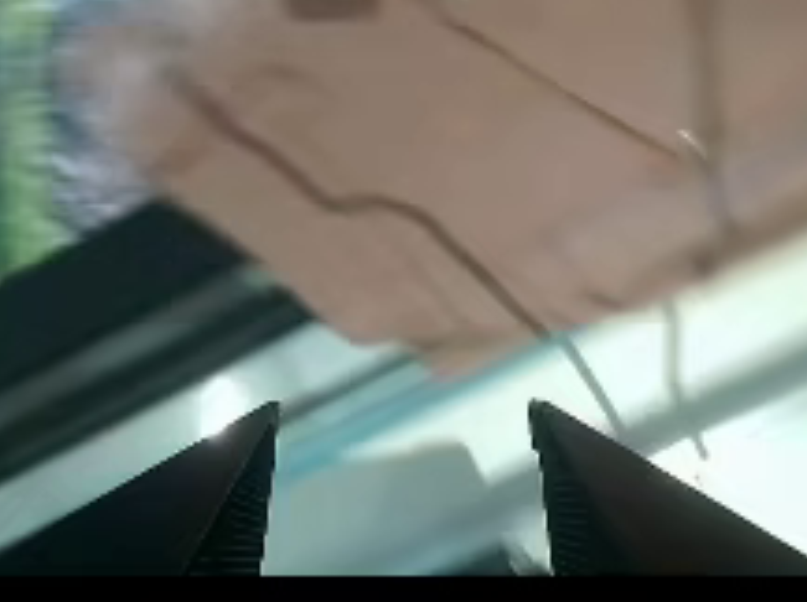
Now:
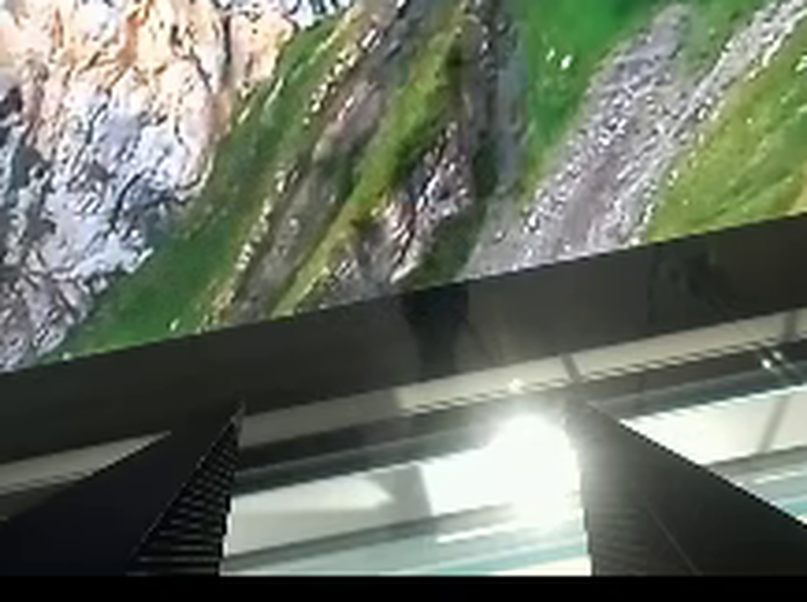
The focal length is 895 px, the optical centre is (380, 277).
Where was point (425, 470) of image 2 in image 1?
[304, 339]
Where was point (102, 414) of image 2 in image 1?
out of view
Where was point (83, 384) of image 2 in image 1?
out of view
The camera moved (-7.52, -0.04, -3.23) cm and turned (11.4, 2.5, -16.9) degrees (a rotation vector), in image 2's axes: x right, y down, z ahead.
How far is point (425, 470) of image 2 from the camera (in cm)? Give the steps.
Match in image 1: (304, 339)
Lens distortion: small
Without the rotation = (304, 339) rotated by (-11.4, -2.5, 16.9) degrees = (220, 489)
Disparity in x = 220 - 425 = -205 px
Pixels from centre = 220 - 380 = -160 px
Depth = (focal length * move right - pixels from centre * move ahead) / disparity = (895 * (-7.52) - (-160) * (-3.23)) / (-205) = (-6730.4 - 516.8) / (-205) = -7247.2 / (-205) = 35.4 cm
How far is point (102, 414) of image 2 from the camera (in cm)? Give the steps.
Match in image 1: out of view, so can't triangulate
Depth ≈ 35.3 cm
